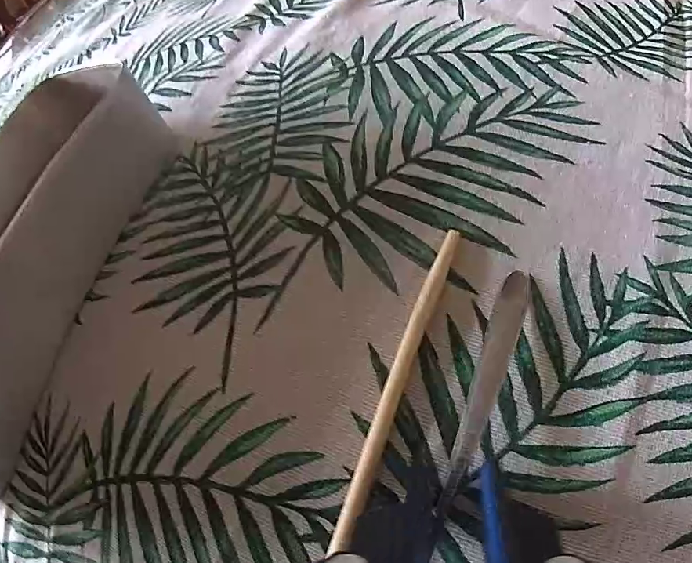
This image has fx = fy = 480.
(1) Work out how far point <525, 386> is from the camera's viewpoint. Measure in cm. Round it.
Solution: Maybe 13 centimeters.
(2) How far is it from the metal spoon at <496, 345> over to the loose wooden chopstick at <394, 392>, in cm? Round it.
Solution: 3 centimeters or so.
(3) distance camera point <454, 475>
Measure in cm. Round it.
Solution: Approximately 12 centimeters.
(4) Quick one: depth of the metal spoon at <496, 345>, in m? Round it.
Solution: It's about 0.13 meters away.
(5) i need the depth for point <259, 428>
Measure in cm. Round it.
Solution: The depth is 14 centimeters.
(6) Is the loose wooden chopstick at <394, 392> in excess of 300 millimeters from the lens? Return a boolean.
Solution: False
